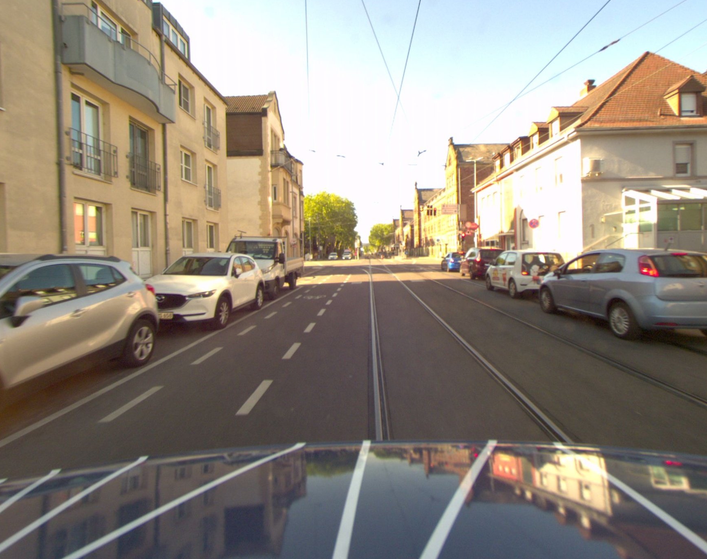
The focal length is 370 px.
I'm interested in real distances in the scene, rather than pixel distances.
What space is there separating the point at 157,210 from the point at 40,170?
4.34 metres

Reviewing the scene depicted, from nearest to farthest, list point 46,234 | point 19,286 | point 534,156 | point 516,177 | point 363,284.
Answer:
1. point 19,286
2. point 46,234
3. point 363,284
4. point 534,156
5. point 516,177

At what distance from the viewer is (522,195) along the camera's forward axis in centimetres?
2675

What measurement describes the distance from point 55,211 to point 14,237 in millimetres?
1132

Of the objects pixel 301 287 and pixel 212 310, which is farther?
pixel 301 287

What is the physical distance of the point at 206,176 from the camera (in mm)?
16625

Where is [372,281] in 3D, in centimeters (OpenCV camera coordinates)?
(107, 9, 2006)

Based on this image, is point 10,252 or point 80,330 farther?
point 10,252

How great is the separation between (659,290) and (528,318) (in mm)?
3220

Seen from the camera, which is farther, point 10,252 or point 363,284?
point 363,284

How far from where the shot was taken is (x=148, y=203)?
11984 millimetres

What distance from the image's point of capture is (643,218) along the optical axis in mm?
18848

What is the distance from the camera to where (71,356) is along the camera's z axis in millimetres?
4379

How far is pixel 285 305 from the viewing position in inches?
491

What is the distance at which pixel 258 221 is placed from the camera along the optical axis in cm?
2545

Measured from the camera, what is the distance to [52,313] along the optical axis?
4372 millimetres

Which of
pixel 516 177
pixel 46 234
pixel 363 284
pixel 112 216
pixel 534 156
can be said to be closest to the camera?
pixel 46 234

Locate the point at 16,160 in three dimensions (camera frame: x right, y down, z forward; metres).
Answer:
(-6.72, -2.39, 7.57)

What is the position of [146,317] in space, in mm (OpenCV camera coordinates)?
(-3066, 553, 5715)

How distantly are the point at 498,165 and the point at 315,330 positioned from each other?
3200 centimetres

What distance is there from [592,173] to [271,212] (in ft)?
64.7

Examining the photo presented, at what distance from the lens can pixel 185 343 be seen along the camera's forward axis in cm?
776

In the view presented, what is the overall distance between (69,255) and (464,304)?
10.1m
